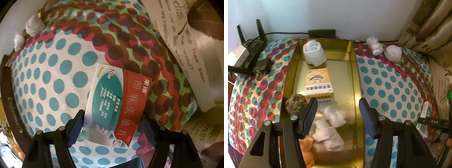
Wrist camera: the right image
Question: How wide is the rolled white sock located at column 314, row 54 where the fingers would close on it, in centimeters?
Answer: approximately 5.0cm

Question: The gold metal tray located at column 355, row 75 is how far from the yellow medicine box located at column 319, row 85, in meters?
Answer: approximately 0.089m

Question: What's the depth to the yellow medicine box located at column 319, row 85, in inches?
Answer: approximately 6.6in

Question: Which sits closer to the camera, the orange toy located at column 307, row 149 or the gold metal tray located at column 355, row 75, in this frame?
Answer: the orange toy

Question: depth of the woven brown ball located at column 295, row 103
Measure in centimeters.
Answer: approximately 15.1cm

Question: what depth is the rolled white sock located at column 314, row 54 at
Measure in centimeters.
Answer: approximately 21.1cm

